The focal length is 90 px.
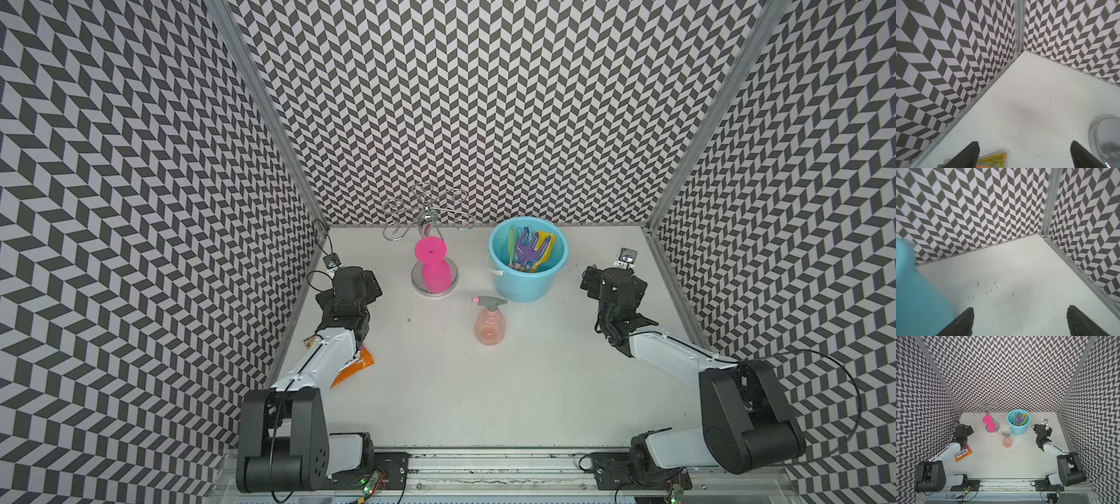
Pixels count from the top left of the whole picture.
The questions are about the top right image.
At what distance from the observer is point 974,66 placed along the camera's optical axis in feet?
1.057

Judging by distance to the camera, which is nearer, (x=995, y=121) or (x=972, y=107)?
(x=995, y=121)

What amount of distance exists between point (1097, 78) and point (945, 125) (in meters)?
0.594

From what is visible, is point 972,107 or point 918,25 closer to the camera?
point 918,25

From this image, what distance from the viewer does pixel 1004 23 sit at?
0.357 meters

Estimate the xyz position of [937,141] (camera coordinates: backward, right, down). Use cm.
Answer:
(-28.4, -20.0, 15.4)

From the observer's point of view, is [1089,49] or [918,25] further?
[1089,49]

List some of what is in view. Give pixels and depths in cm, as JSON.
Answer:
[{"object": "orange snack packet", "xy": [993, 159], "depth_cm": 21.7}, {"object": "chrome stand", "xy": [1115, 138], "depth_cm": 20.2}]

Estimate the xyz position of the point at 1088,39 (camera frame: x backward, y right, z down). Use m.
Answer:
(-0.308, 0.279, -0.144)

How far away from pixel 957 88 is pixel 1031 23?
14.19 inches

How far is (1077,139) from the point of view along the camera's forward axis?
227mm

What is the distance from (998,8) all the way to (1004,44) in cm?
11.5

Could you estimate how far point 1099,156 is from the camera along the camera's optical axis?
0.626 feet

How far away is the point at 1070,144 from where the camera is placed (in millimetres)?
222

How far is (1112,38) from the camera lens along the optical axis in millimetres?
272

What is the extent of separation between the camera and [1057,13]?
0.317 metres

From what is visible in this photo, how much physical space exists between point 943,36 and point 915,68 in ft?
0.265

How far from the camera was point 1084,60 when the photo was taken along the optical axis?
0.352m
